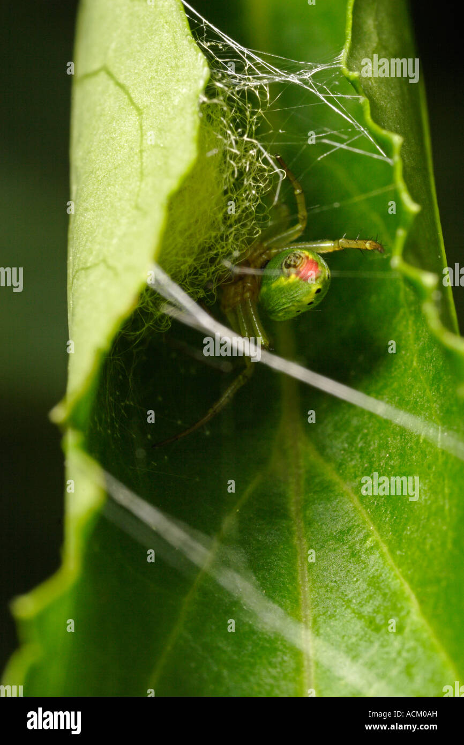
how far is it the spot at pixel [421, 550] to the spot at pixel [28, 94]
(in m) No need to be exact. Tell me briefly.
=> 0.03 m
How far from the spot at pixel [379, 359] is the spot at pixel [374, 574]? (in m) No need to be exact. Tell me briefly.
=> Around 0.01 m.
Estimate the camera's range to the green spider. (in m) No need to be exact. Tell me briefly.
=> It's 0.05 m away.
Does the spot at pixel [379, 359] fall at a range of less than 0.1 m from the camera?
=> yes
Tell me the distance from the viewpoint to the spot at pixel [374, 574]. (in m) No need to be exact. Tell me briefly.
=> Approximately 0.04 m.
